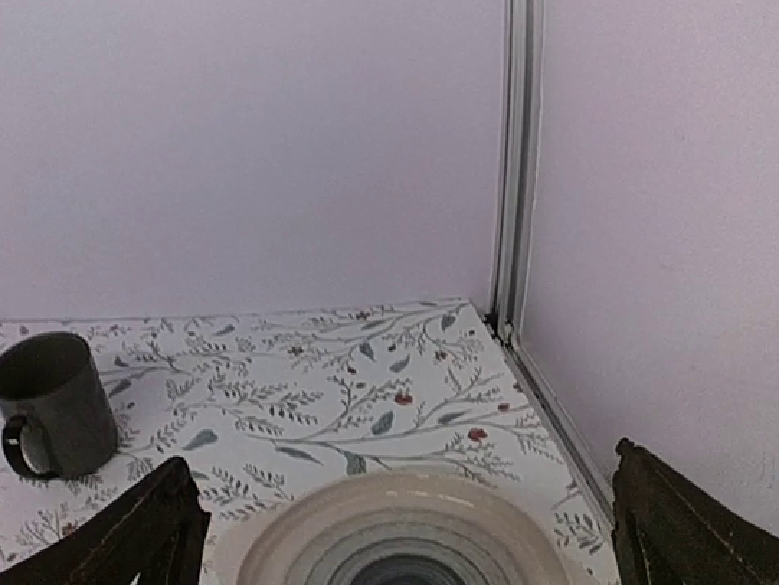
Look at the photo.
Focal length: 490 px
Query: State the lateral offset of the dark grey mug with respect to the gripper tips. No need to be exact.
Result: About 242 millimetres left, I think.
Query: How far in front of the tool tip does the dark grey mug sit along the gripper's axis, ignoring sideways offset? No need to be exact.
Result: About 125 millimetres.
